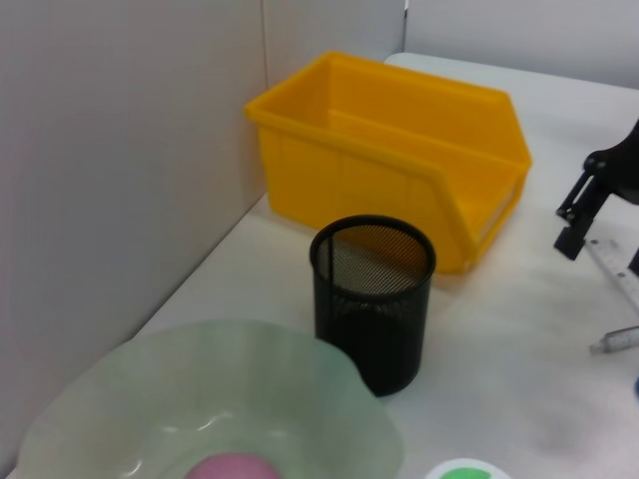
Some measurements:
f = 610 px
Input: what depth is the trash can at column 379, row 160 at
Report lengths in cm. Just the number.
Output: 47.3
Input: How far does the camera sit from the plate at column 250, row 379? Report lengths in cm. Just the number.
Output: 41.5
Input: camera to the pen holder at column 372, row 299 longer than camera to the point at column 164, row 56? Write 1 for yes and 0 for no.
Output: 0
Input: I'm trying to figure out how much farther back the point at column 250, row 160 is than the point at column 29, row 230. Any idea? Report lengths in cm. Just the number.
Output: 21.8
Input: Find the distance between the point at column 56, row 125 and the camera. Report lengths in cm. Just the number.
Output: 36.1
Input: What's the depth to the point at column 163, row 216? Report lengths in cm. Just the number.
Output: 48.1
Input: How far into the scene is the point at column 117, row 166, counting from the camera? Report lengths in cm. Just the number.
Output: 41.8
